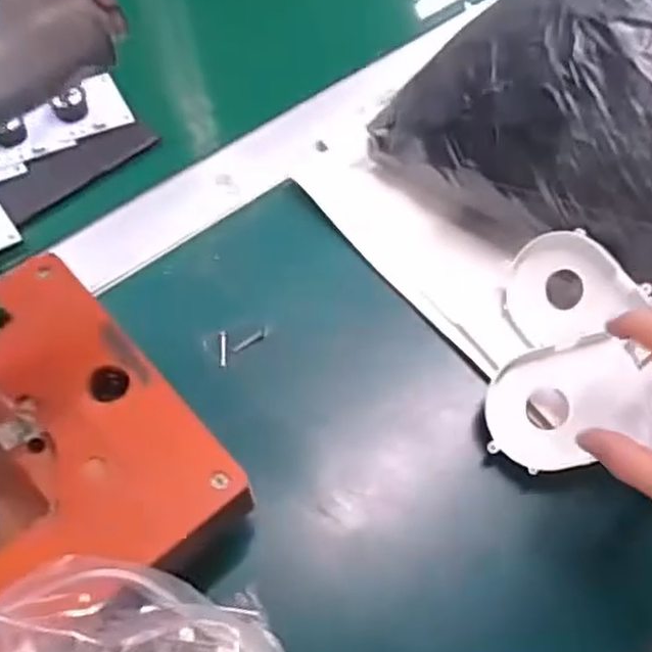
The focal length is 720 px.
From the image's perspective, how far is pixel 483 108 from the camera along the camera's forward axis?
39.9cm

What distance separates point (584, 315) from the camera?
1.294ft

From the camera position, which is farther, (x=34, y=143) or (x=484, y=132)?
(x=34, y=143)

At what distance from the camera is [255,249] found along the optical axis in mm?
448

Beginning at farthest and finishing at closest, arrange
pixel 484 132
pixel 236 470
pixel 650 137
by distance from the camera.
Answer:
pixel 484 132
pixel 650 137
pixel 236 470

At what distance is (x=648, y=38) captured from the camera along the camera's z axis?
13.94 inches

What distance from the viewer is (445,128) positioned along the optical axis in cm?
41.4

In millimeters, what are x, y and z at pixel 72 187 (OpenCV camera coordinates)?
(-151, -83, 471)

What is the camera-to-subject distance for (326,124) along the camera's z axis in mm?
486

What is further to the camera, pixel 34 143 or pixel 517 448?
pixel 34 143

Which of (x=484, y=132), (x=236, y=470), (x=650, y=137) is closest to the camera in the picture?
(x=236, y=470)

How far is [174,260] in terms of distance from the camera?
0.437m

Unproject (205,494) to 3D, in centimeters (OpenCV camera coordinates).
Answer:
(-4.8, 7.2, 30.8)

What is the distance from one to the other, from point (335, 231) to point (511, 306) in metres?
0.118

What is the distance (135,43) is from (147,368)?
0.710 metres

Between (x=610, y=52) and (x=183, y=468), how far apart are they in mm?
293

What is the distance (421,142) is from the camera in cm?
42.6

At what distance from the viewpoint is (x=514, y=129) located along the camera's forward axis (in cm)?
39.2

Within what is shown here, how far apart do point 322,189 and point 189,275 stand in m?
0.099

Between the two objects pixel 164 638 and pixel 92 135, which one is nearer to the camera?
pixel 164 638

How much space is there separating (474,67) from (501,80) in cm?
1.7

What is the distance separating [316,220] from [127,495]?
20.9 centimetres

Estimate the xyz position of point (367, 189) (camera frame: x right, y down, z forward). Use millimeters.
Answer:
(30, -86, 462)
